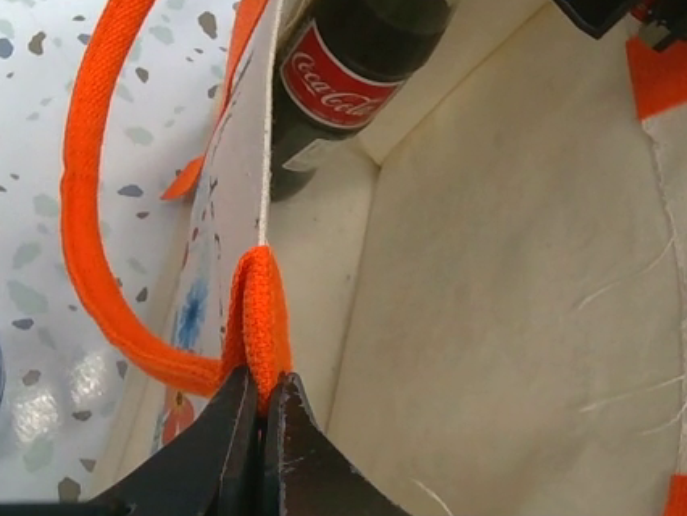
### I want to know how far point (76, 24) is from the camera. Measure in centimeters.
Looks like 43.0 centimeters.

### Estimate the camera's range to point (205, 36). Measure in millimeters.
Approximately 474 millimeters.

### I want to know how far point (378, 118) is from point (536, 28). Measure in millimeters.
Around 133 millimeters.

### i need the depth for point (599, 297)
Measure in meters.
0.264 meters or so.

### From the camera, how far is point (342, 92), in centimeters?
Estimated at 31.2 centimeters.

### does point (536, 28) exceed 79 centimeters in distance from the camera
no

